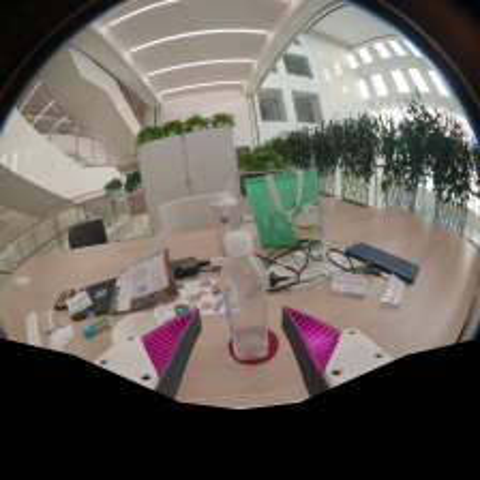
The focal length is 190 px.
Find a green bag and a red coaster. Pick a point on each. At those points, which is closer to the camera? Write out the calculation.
Green bag: at (286, 206), depth ≈ 61.4 cm
Red coaster: at (273, 339), depth ≈ 30.6 cm
Compare the depths: 30.6 < 61.4
Answer: red coaster
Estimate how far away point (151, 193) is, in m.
2.707
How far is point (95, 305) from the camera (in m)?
0.393
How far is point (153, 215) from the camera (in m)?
2.824
